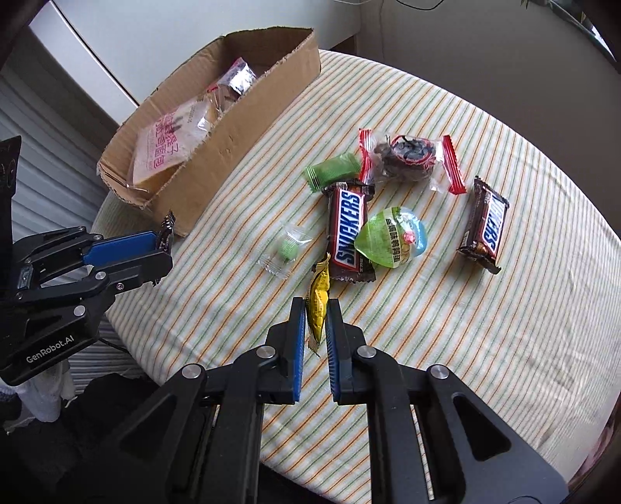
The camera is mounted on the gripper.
Query: What's the distance to the point at (301, 211) from the camera position?
A: 0.168 m
B: 0.244 m
Result: B
Query: Camera distance of the point at (180, 241)?
A: 0.144 m
B: 0.263 m
Result: B
Query: If you measured straight from the point at (301, 211) to the point at (434, 128) with a ruler, what would you get?
A: 0.396 m
B: 0.200 m
Result: B
Query: Estimate how far from the lens the point at (147, 325) is.
A: 0.230 m
B: 0.124 m
Result: A
Query: Please identify which of the point at (434, 128) and the point at (385, 372) is nearest the camera.
A: the point at (434, 128)
B: the point at (385, 372)
Result: B
